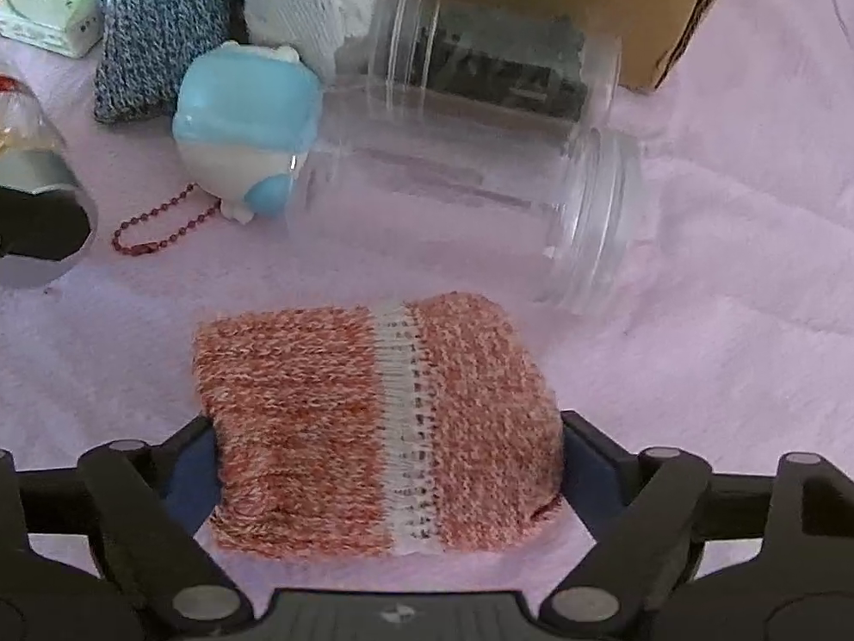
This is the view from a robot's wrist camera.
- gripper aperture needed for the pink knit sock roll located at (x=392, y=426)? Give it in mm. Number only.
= 69
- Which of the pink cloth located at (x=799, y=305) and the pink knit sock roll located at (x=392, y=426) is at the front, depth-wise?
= pink knit sock roll
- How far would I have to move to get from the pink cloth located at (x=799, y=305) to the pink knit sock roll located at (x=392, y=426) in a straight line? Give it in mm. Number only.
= 157
